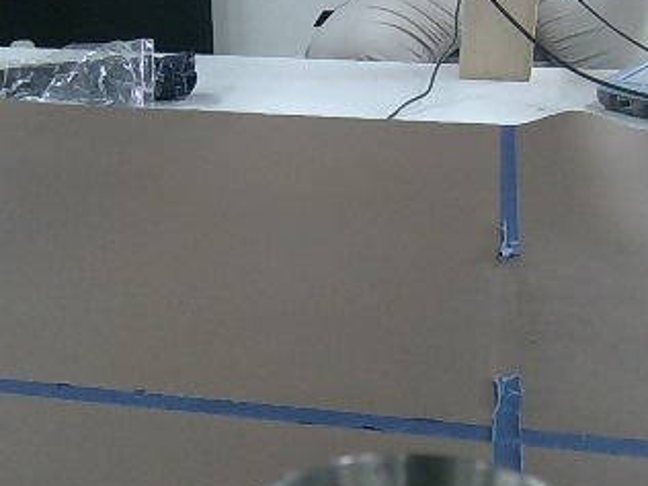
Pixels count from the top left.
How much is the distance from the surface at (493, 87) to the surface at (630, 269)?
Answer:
approximately 81.1 centimetres
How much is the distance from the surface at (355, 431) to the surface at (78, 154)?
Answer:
approximately 36.2 centimetres
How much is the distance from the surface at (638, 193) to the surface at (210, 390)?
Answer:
approximately 31.5 centimetres
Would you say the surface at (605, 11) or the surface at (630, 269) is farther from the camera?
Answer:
the surface at (605, 11)
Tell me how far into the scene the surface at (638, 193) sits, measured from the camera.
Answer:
approximately 55.9 centimetres
